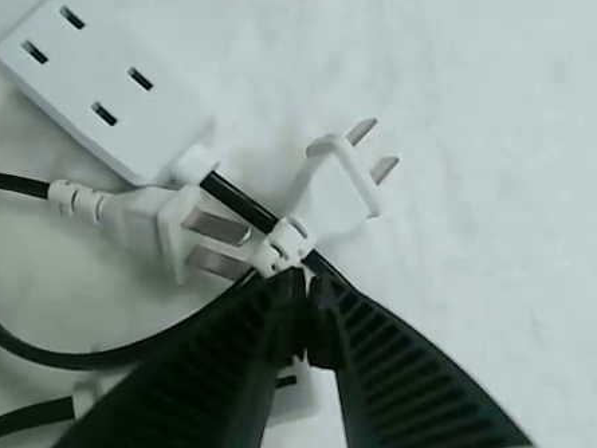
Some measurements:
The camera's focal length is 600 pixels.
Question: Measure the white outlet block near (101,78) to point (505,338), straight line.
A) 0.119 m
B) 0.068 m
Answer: A)

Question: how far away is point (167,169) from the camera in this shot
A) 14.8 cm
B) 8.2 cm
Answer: A)

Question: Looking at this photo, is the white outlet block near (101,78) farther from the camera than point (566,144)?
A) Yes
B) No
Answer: B)

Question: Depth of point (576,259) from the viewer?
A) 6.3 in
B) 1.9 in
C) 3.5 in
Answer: A)

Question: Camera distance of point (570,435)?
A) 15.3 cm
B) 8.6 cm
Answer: A)

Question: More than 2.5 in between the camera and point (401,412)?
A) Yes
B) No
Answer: A)

